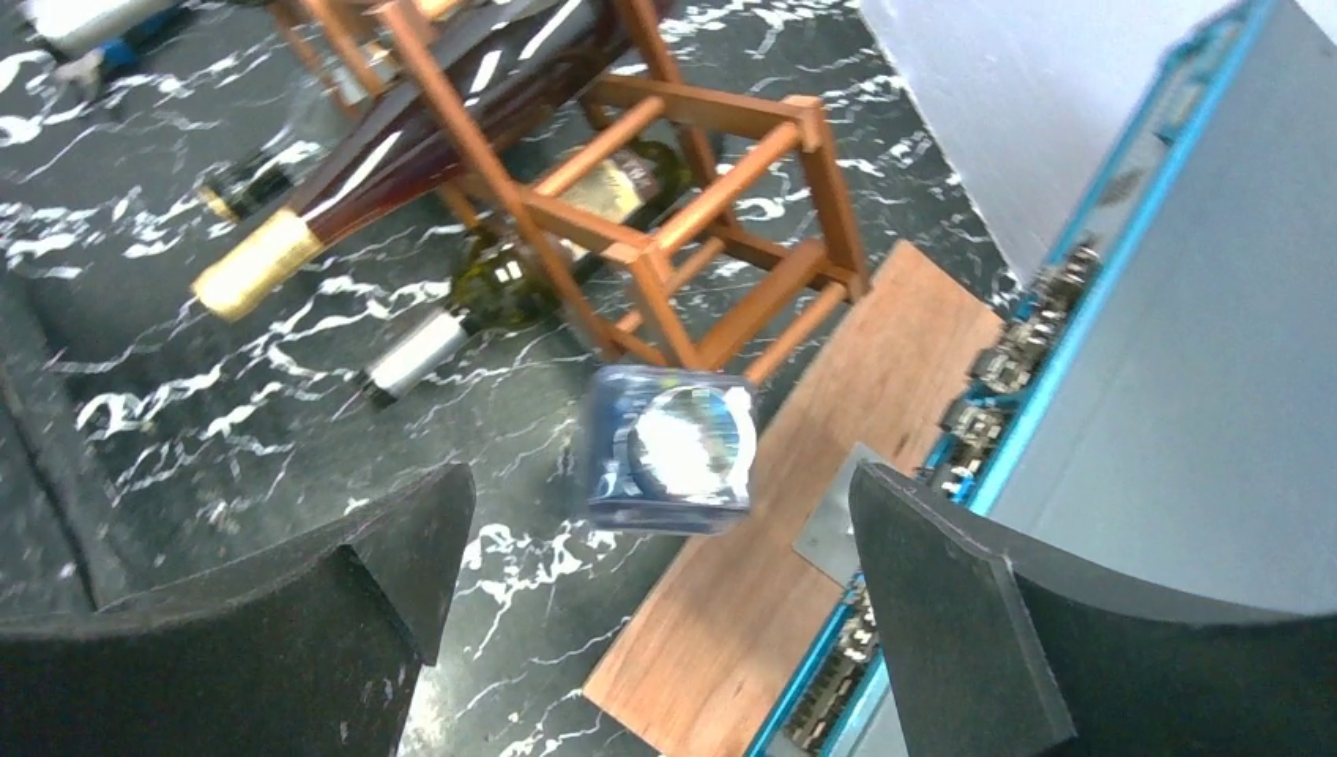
Q1. If paper is unrolled rightward across the image from beyond both, which of the gold foil cap at pixel (281, 245) or the bottle at pixel (544, 51) vanishes under it first?
[1] the bottle
[2] the gold foil cap
A1. 2

Q2. If the image is revealed gradually from the bottom up, which of the bottle at pixel (544, 51) or the gold foil cap at pixel (281, 245) appears last?
[1] the bottle
[2] the gold foil cap
A2. 1

Q3. Which way, right or left, would the bottle at pixel (544, 51) travel in the picture if someone kicked it straight away from the gold foil cap at pixel (281, 245)?
[1] left
[2] right
A3. 2

Q4. Sweeping your gaze down the frame from its upper edge, which would you notice first, the bottle at pixel (544, 51) or the gold foil cap at pixel (281, 245)?
[1] the gold foil cap
[2] the bottle
A4. 2

